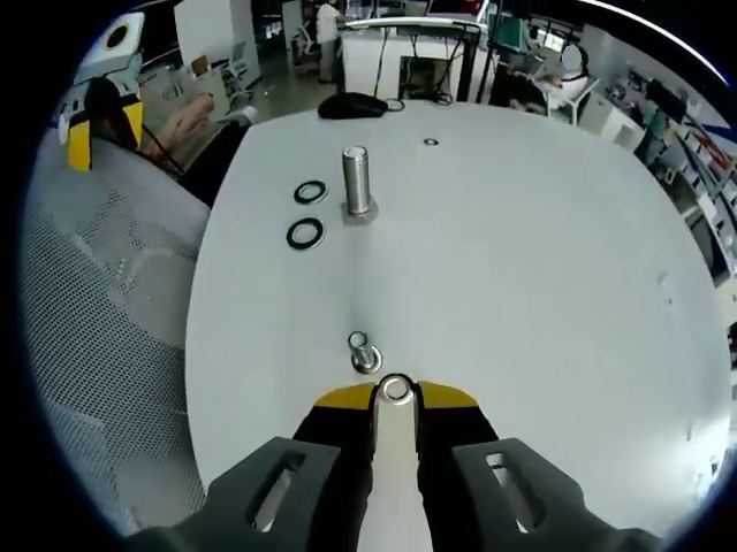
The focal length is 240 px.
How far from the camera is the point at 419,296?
0.586ft

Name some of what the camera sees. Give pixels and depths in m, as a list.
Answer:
- washer (395, 390): 0.116 m

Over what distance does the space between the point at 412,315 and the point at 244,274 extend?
145 mm

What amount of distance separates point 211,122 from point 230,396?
0.933m

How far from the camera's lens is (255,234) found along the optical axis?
0.683 ft

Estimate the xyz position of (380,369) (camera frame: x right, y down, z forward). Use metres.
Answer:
(-0.004, 0.061, 0.152)

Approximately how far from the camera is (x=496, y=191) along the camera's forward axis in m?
0.240

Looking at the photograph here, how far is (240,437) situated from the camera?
0.122 m

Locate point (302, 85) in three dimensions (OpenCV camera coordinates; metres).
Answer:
(-1.210, -2.777, 2.564)

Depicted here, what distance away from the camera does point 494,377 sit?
0.487 feet

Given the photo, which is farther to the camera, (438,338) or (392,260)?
(392,260)

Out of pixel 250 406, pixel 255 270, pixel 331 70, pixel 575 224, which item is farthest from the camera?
pixel 331 70

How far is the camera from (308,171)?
252mm

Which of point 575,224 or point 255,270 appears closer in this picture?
point 255,270

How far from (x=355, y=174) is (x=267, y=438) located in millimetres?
199

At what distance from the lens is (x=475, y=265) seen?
0.193 m

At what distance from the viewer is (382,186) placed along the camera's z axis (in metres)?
0.236

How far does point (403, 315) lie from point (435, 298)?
0.091ft
